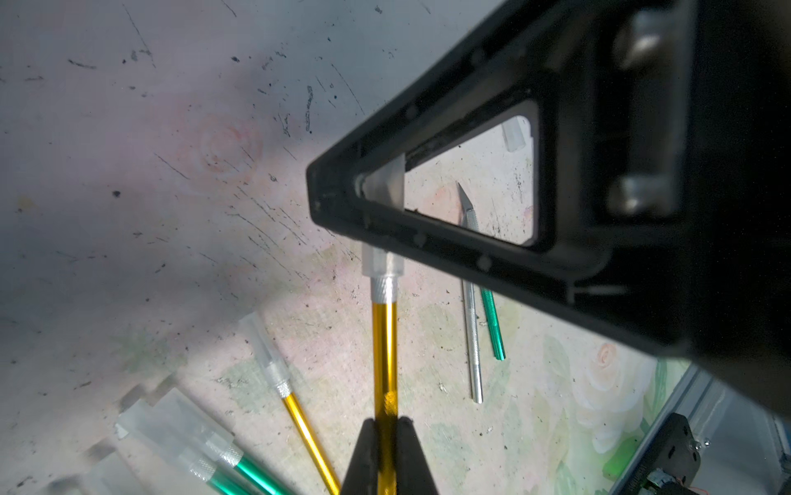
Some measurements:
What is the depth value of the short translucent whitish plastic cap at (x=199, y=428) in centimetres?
About 13.9 centimetres.

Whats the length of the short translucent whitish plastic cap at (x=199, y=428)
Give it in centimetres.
I'd put the short translucent whitish plastic cap at (x=199, y=428) at 4.2 centimetres.

